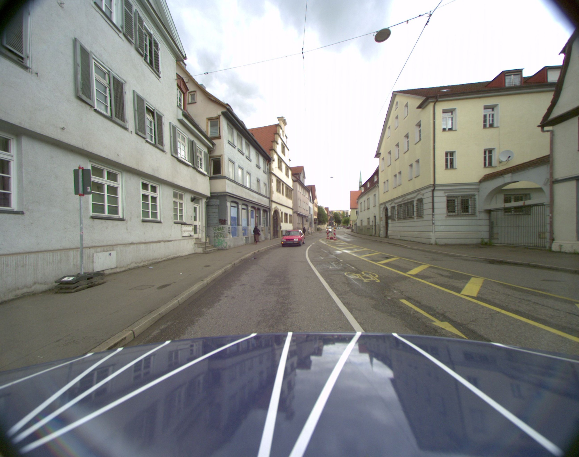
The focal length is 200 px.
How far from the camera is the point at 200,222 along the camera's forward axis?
1296 cm

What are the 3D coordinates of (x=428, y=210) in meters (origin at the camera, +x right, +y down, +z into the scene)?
(10.72, -1.60, 15.78)

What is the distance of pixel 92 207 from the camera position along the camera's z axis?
606cm

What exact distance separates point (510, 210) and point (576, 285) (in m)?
9.92

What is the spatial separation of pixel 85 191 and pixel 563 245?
18.9 metres

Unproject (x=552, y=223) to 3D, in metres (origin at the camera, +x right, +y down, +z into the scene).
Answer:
(13.24, -0.37, 10.27)

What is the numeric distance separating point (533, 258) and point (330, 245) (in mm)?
11879

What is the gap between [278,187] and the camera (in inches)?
1047

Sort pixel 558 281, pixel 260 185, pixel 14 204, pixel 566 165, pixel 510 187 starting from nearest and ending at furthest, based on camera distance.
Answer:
pixel 14 204 → pixel 558 281 → pixel 566 165 → pixel 510 187 → pixel 260 185

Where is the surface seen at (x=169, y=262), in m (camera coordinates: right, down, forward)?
(-5.57, 1.44, 9.37)

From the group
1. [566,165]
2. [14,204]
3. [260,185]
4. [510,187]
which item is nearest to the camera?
[14,204]

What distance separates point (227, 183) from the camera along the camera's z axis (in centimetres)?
1415

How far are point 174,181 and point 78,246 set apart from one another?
494cm

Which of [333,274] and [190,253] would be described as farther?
[190,253]

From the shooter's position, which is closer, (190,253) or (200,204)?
(190,253)

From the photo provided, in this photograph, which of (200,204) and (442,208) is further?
(442,208)

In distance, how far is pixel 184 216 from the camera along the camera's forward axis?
433 inches

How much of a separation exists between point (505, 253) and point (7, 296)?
18984mm

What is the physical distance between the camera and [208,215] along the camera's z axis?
1424cm

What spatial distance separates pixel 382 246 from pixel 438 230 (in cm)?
409

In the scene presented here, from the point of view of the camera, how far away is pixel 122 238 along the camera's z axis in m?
6.94

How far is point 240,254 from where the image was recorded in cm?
1235

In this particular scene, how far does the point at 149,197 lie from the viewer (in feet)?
27.5
